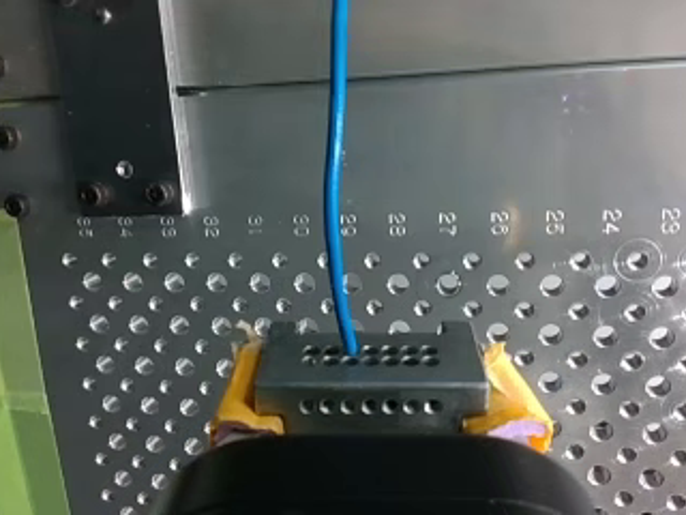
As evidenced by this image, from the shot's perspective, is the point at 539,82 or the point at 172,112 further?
the point at 172,112

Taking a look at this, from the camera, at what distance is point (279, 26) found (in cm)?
24.9

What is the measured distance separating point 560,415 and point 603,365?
0.027 metres

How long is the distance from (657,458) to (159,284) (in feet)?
0.721

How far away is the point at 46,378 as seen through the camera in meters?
0.315

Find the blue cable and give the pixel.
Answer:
(335, 170)

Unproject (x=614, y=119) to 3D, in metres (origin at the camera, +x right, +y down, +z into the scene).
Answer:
(0.096, -0.049, 0.229)

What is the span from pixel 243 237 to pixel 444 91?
101 millimetres

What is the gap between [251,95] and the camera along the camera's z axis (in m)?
0.258

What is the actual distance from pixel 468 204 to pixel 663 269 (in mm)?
75

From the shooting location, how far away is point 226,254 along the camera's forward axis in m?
0.277

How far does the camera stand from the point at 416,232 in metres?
0.256

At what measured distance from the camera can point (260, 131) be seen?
0.856 ft

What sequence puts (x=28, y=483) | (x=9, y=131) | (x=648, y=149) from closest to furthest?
(x=648, y=149) < (x=9, y=131) < (x=28, y=483)

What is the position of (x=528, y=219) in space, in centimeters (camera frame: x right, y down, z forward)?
(7.0, -1.4, 24.4)

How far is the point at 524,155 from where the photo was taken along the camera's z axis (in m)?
0.239

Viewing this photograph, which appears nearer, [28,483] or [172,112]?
[172,112]

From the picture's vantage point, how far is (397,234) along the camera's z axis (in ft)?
0.844
